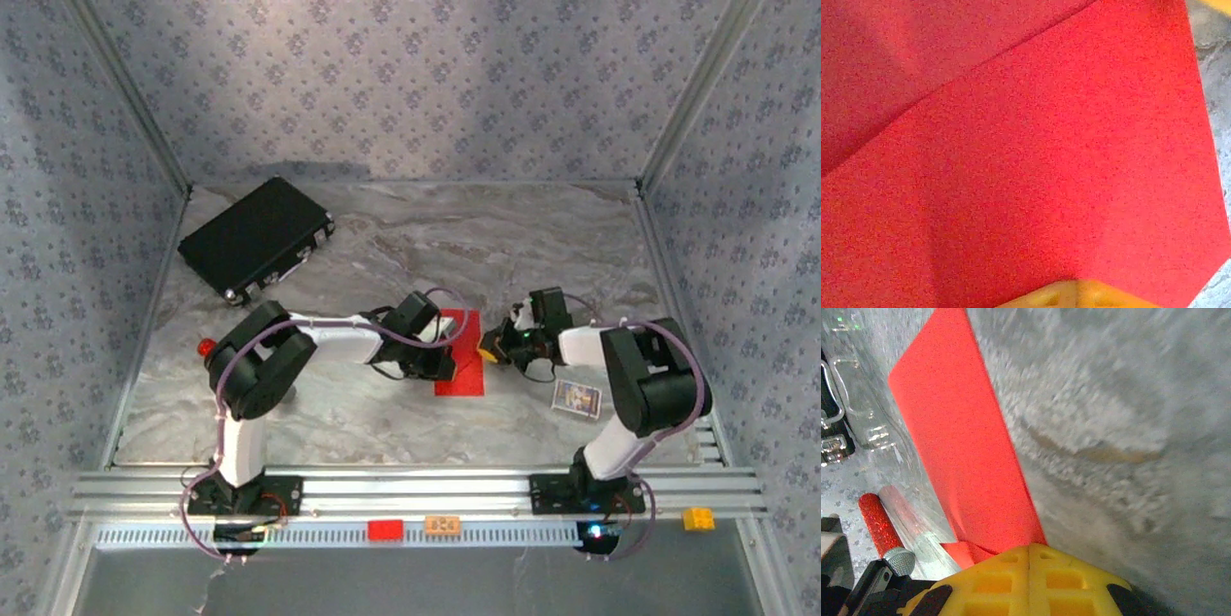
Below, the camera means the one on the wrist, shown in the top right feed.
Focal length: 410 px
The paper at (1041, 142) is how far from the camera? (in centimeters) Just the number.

7.9

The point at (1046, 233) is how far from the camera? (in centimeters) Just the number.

8.4

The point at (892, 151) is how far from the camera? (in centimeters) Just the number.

6.4

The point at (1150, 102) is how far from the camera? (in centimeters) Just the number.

9.5

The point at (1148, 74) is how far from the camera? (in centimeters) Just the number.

9.3

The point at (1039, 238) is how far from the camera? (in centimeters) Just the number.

8.4

